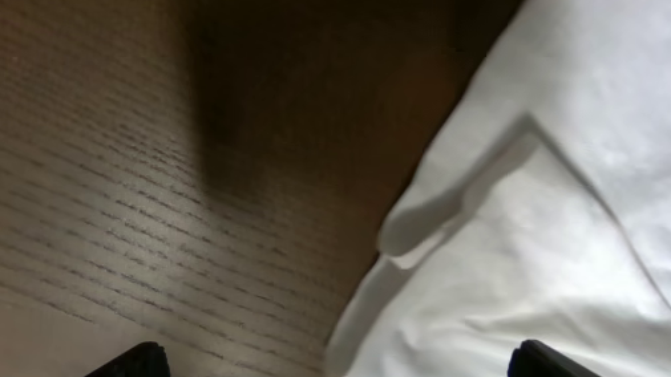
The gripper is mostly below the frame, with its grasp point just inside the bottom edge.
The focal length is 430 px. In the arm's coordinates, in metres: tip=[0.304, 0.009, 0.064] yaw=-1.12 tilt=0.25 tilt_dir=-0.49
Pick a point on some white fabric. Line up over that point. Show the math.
White fabric: pixel (572, 236)
Where the gripper would land: (298, 239)
Offset right in the picture ~ 0.120 m
Offset up in the picture ~ -0.006 m
Picture right, in the arm's axes = (cos(yaw), sin(yaw)) = (cos(-1.12), sin(-1.12)) = (0.436, -0.900)
Picture up, in the arm's axes = (-sin(yaw), cos(yaw)) = (0.900, 0.436)
Move = offset right * picture right + offset up * picture up = 0.120 * (0.436, -0.900) + (-0.006) * (0.900, 0.436) = (0.047, -0.111) m
Target = tip + move = (0.304, 0.009) + (0.047, -0.111) = (0.351, -0.102) m
Distance to move = sqrt(0.047**2 + (-0.111)**2) = 0.121 m
Lined up before the move (within 0.02 m)? 0.121 >= 0.02, so no
